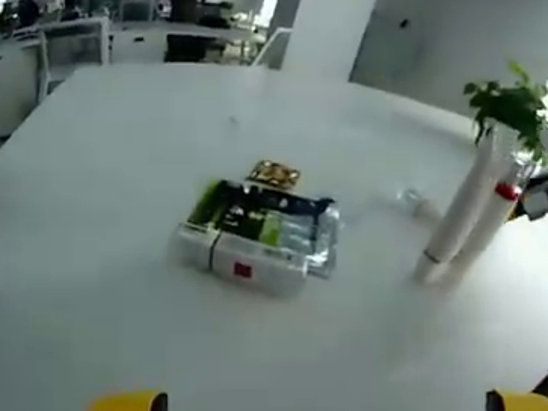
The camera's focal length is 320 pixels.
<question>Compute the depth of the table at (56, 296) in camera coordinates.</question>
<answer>about 220 mm</answer>
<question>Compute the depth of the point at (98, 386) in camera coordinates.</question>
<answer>about 171 mm</answer>
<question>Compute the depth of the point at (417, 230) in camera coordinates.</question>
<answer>about 399 mm</answer>
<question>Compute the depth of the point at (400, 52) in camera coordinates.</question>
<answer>about 2945 mm</answer>
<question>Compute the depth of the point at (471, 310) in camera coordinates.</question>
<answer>about 290 mm</answer>
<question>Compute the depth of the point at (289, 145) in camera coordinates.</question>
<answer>about 541 mm</answer>
